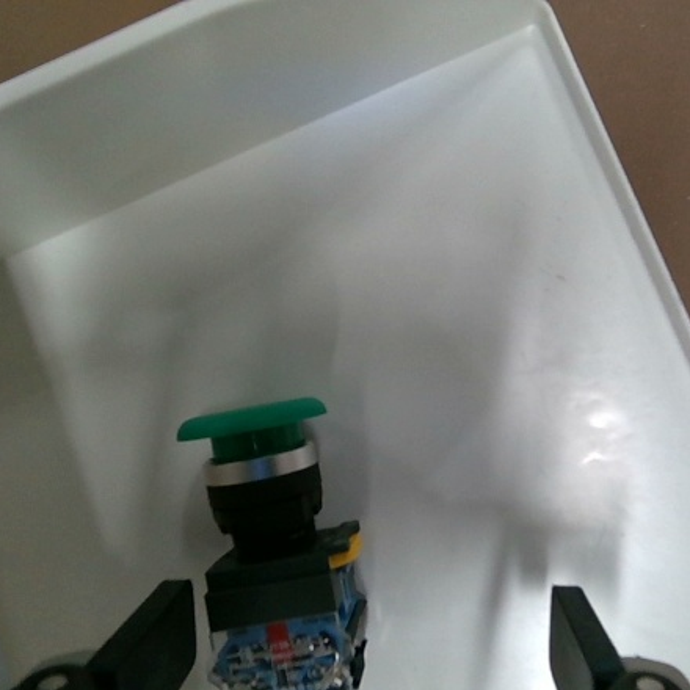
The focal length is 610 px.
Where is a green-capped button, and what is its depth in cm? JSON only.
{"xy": [265, 430], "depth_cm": 15.0}
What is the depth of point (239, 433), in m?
0.148
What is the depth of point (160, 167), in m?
0.173
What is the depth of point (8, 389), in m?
0.184
